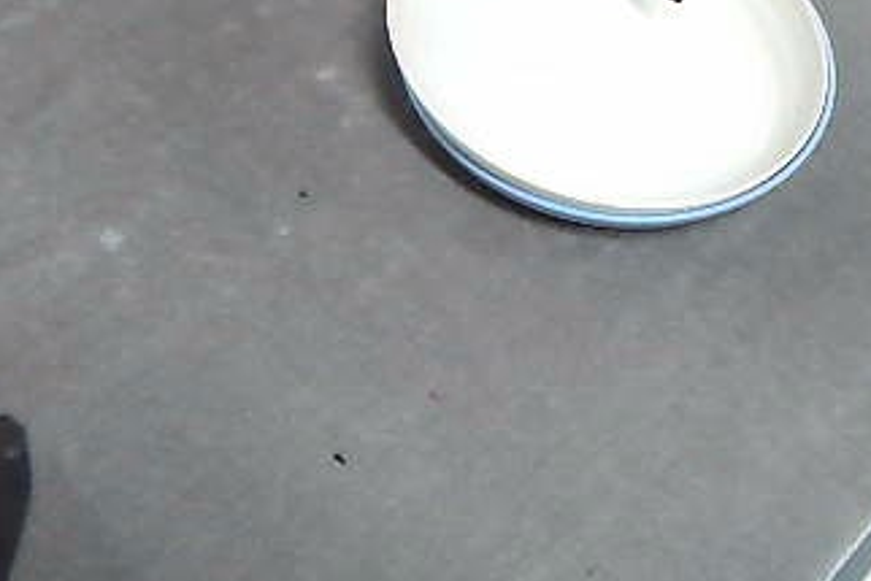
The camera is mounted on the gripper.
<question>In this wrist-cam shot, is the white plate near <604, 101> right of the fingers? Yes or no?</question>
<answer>yes</answer>
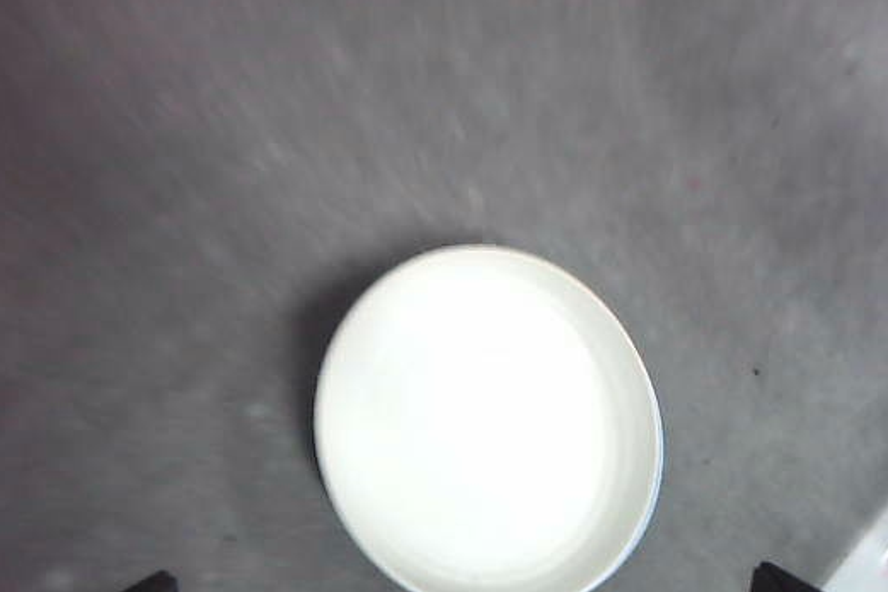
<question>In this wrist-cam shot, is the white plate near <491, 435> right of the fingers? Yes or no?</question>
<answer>yes</answer>
